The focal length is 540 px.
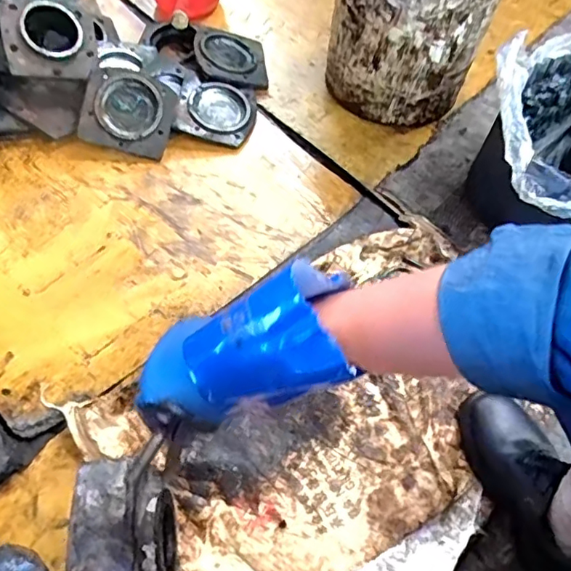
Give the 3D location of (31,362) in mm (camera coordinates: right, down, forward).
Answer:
(-367, 111, 779)

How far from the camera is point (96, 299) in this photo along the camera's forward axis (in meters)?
0.837

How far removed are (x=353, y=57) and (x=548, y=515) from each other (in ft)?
2.530

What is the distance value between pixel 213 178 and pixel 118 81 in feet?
0.826

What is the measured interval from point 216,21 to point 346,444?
96.2 cm

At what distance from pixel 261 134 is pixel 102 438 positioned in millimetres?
612

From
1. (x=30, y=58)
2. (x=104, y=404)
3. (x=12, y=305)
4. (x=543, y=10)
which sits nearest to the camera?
(x=104, y=404)

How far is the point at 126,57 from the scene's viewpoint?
41.82 inches

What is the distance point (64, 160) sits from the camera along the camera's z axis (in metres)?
0.992

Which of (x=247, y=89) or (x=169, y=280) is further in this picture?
(x=247, y=89)

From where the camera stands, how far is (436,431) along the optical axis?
0.740 metres

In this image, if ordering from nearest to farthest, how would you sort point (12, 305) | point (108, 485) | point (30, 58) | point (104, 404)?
point (108, 485)
point (104, 404)
point (12, 305)
point (30, 58)

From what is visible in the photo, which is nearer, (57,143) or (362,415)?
(362,415)

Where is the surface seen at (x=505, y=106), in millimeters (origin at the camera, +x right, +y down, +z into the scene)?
(321, -262, 787)

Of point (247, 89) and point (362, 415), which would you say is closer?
point (362, 415)

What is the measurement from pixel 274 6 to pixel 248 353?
1.074 meters

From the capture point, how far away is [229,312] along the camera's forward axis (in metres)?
0.370

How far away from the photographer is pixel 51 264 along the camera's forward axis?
87.1 cm

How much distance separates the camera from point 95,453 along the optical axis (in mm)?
697

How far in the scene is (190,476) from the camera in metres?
0.688

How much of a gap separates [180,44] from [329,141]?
418 mm

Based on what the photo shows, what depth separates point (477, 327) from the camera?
320 millimetres

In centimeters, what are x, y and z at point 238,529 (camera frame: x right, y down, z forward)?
(-5.7, 29.7, 65.4)
